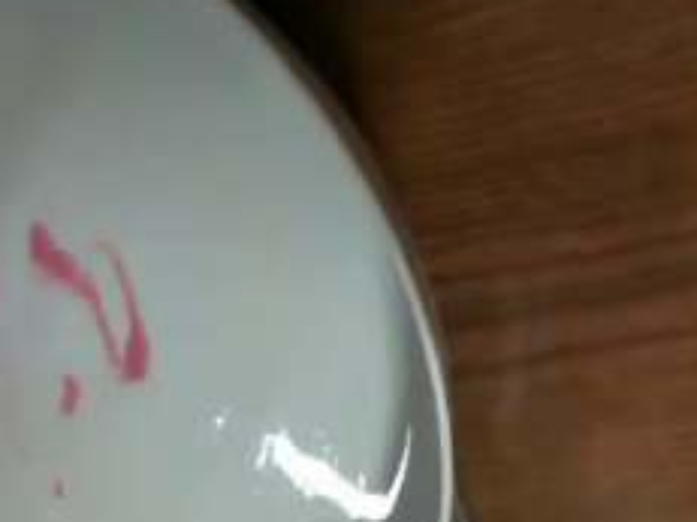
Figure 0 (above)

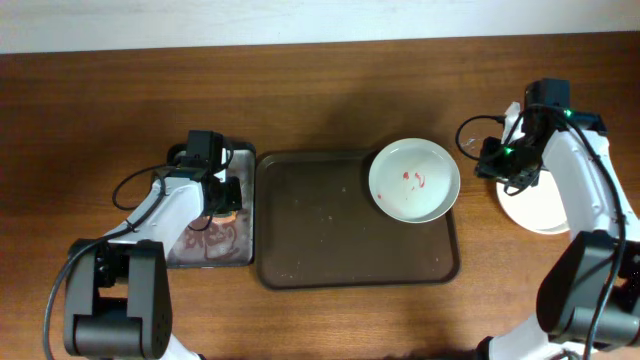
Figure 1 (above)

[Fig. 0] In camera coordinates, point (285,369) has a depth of 195 millimeters.
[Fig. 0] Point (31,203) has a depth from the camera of 206 millimeters.
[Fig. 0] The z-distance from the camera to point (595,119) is 174 millimeters.
